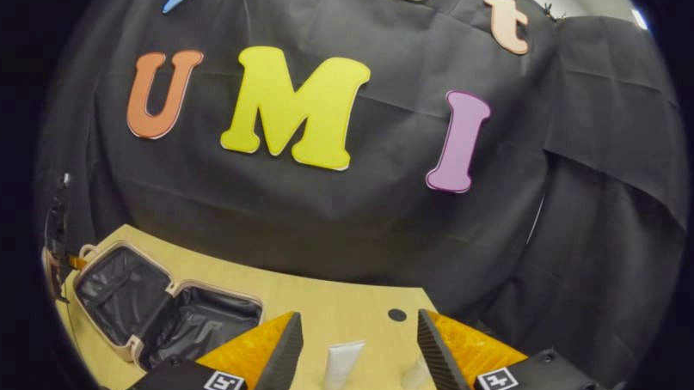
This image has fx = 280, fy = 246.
The distance separating pixel column 405, row 215 and the white tube at column 340, row 366 is roughly 52.1 cm.
Of the white bottle at column 415, row 374 and the white tube at column 340, row 366, the one with the larger depth is the white bottle.
Looking through the camera, pixel column 396, row 325 is about 66.8 cm away.
Of pixel column 371, row 90 and the open suitcase at column 170, row 309, the lower depth value goes to the open suitcase at column 170, row 309.
